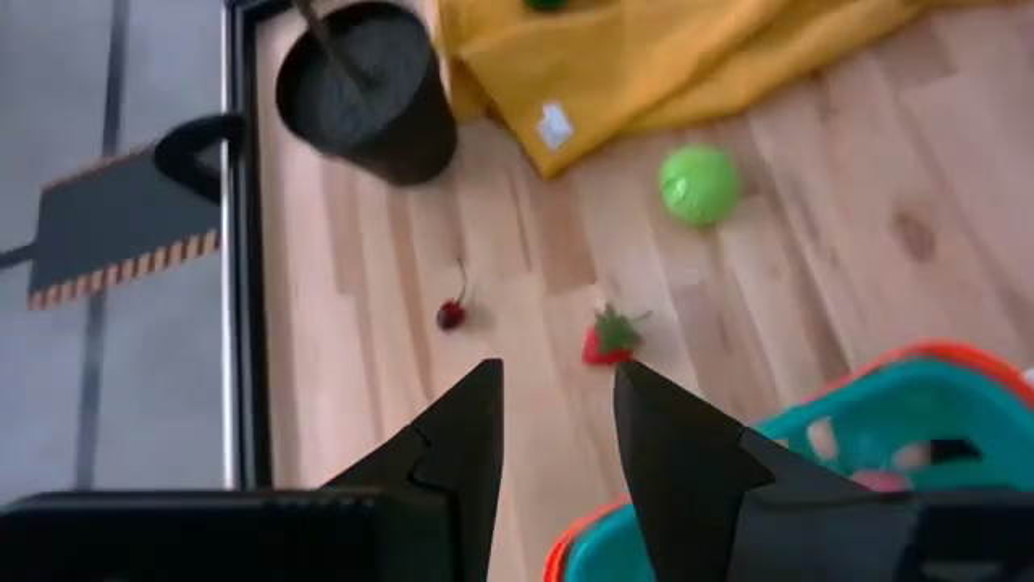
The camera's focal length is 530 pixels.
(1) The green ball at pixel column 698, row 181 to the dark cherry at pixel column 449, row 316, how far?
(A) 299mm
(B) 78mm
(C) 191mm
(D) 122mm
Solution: (C)
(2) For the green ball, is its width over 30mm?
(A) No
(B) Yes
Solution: (B)
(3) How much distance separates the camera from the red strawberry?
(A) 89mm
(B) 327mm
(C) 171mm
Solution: (B)
